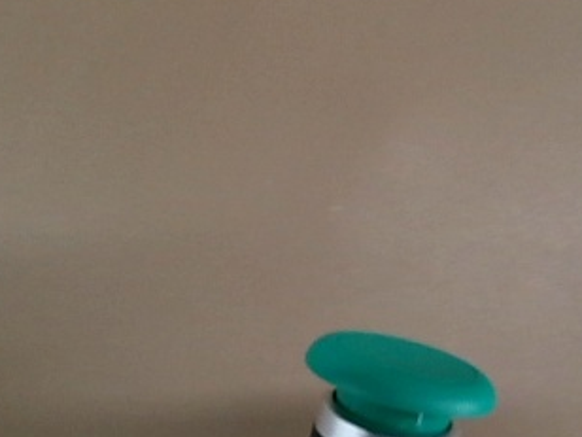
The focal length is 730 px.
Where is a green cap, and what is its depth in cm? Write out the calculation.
Pixel: (403, 388)
Edges: (308, 365), (489, 410)
Size in pixels = √((489 − 308)² + (410 − 365)²) = 187 px
Physical size ≈ 3.8 cm
Depth = focal length × physical size / size in pixels = 730 × 3.8 / 187 = 14.8 cm
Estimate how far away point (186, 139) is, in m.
0.382
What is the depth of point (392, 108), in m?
0.377
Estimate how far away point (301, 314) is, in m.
0.372
